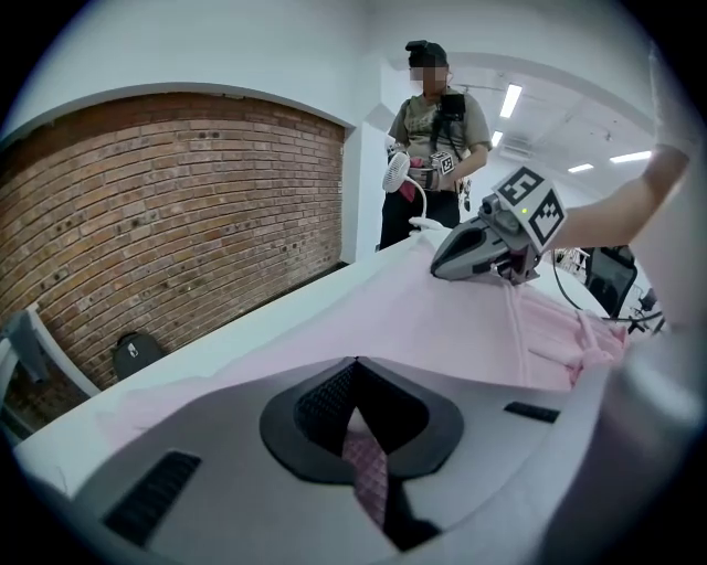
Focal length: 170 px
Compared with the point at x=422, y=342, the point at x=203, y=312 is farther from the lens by 67.3 cm.
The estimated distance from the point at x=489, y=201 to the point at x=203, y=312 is 132.6 cm.
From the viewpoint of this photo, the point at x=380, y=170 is 154.6 cm away.
